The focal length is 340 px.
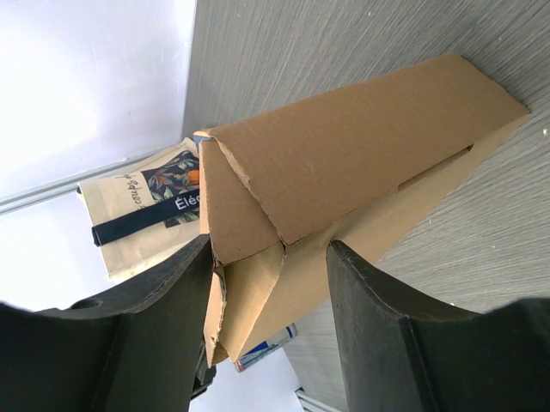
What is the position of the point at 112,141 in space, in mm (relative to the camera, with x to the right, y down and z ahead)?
(-387, -152, 788)

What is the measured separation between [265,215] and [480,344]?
9.1 cm

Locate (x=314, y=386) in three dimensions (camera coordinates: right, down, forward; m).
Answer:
(0.082, 0.385, 0.710)

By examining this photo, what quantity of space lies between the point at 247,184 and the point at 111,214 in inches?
18.86

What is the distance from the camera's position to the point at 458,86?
19.1cm

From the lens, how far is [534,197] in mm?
211

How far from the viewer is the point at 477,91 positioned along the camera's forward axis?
191 millimetres

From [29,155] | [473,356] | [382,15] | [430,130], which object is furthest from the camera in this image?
[29,155]

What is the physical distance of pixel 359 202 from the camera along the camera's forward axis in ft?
0.448

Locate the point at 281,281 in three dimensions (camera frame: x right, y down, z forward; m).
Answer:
(0.002, 0.035, 0.154)

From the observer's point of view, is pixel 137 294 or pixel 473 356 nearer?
pixel 473 356

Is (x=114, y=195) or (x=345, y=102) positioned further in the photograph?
(x=114, y=195)

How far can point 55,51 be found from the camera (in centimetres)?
50.6

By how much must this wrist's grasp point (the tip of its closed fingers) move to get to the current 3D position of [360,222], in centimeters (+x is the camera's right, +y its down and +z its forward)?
(4.2, -1.0, 0.6)

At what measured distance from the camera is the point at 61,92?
1.910 feet

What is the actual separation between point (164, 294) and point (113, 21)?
0.564m

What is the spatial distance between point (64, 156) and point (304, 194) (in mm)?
797

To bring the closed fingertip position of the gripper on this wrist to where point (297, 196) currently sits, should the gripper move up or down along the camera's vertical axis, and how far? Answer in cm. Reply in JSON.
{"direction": "up", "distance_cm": 2.2}

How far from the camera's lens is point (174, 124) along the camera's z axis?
848 mm

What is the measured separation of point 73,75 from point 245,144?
570 millimetres

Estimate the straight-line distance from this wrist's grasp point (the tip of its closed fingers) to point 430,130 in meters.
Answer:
0.097

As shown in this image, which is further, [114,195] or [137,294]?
[114,195]

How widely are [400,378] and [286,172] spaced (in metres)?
0.089

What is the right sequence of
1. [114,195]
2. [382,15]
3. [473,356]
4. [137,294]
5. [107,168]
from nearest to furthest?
[473,356], [137,294], [382,15], [114,195], [107,168]

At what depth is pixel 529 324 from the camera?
37 millimetres

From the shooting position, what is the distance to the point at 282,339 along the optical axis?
667mm

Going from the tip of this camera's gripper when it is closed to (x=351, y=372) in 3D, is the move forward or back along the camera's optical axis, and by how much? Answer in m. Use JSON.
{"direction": "back", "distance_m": 0.044}
